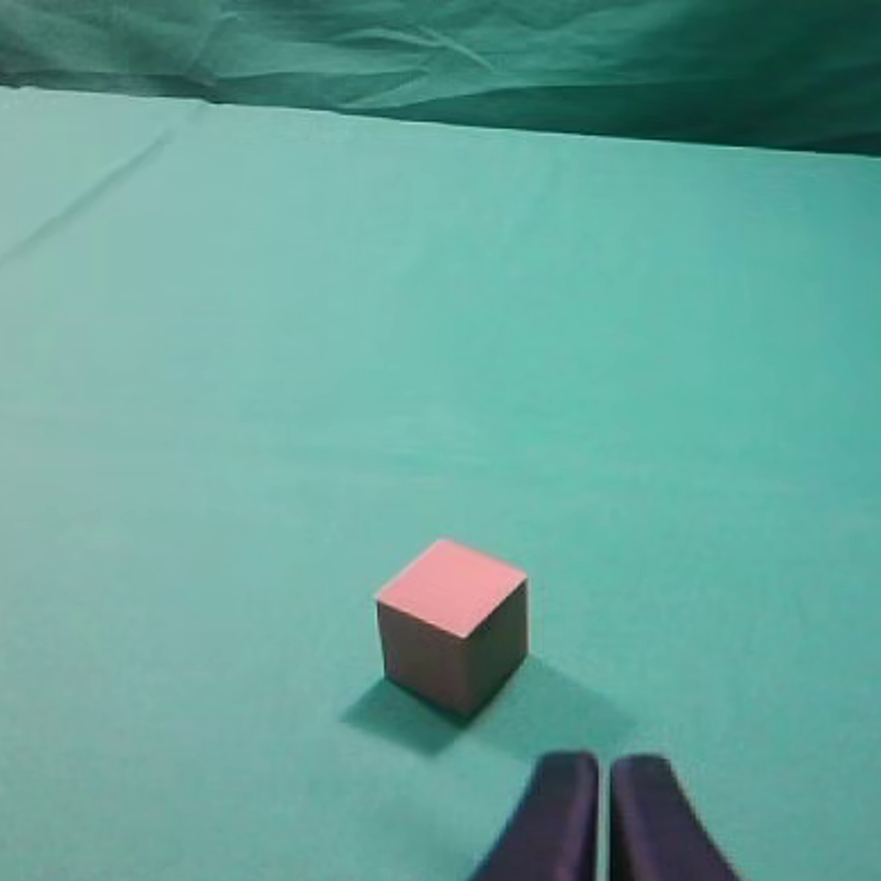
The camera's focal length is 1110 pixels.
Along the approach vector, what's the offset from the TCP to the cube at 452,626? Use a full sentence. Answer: In the pointing direction, the distance still to close between the jaws and the cube at 452,626 is 15.3 centimeters.
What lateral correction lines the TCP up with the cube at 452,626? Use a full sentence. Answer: Seen from the wrist camera, the cube at 452,626 is offset from the fingertips by 3.4 centimeters left.
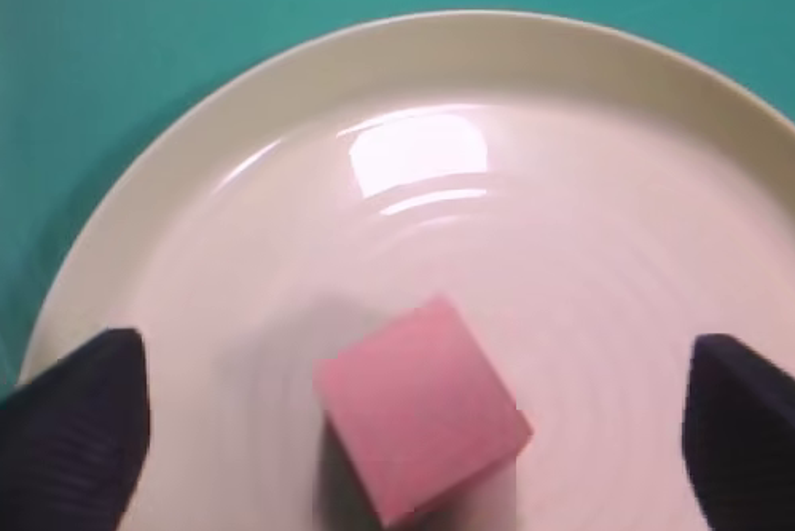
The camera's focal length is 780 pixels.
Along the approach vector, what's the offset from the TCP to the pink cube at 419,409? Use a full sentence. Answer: In the pointing direction, the distance still to close between the jaws and the pink cube at 419,409 is 0.8 centimeters.
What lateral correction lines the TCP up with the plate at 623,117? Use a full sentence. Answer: Seen from the wrist camera, the plate at 623,117 is offset from the fingertips by 5.8 centimeters right.
